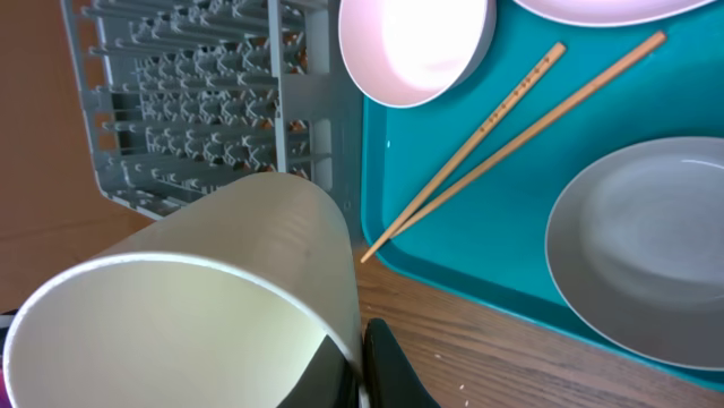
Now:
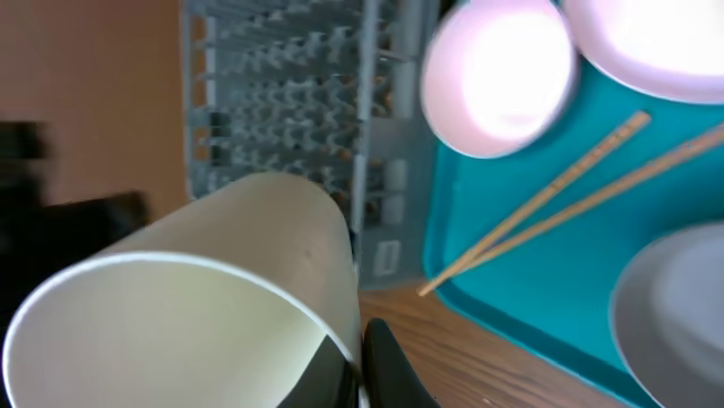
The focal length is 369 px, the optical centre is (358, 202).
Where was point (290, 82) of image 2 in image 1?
[198, 51]
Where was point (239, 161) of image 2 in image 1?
[153, 146]
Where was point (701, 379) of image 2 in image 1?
[627, 298]
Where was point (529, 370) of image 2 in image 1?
[475, 319]
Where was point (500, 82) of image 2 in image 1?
[419, 25]
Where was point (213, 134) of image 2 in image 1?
[118, 118]
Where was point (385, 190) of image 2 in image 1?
[312, 155]
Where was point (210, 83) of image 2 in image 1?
[106, 58]
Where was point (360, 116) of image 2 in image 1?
[273, 74]
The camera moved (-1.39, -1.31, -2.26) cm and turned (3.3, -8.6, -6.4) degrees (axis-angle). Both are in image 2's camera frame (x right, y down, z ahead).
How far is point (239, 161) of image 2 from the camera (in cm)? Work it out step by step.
Match in image 1: (153, 146)
Lens distortion: small
With the camera's turn undone = (153, 146) rotated by (-3.3, 8.6, 6.4) degrees = (227, 153)
Disparity in x = 227 − 239 = -12 px
Pixels from centre = 227 − 358 = -131 px
Depth = (focal length × move right − pixels from centre × move ahead) / disparity = (369 × (-1.39) − (-131) × (-2.26)) / (-12) = (-512.91 − 296.06) / (-12) = -808.97 / (-12) = 67.4 cm
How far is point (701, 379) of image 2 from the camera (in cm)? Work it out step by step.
Match in image 1: (627, 298)
Lens distortion: small
With the camera's turn undone = (627, 298) rotated by (-3.3, 8.6, 6.4) degrees = (714, 374)
Disparity in x = 714 − 701 = 13 px
Pixels from centre = 714 − 358 = 356 px
Depth = (focal length × move right − pixels from centre × move ahead) / disparity = (369 × (-1.39) − 356 × (-2.26)) / 13 = (-512.91 − (-804.56)) / 13 = 291.65 / 13 = 22.4 cm
